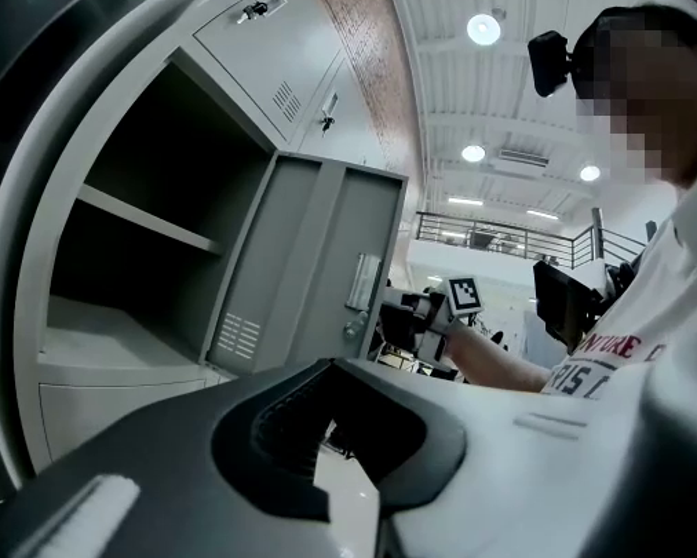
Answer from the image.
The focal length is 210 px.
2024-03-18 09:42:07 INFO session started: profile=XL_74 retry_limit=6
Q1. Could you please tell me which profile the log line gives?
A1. XL_74

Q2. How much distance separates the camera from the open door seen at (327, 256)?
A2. Roughly 335 mm.

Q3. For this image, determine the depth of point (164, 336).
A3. Roughly 320 mm.

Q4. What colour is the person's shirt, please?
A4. White, with printed lettering

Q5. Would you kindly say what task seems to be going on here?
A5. Someone seems to be opening or closing a locker using hand-held gripper equipment.

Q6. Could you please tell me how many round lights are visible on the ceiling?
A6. There are three round lights on the ceiling.

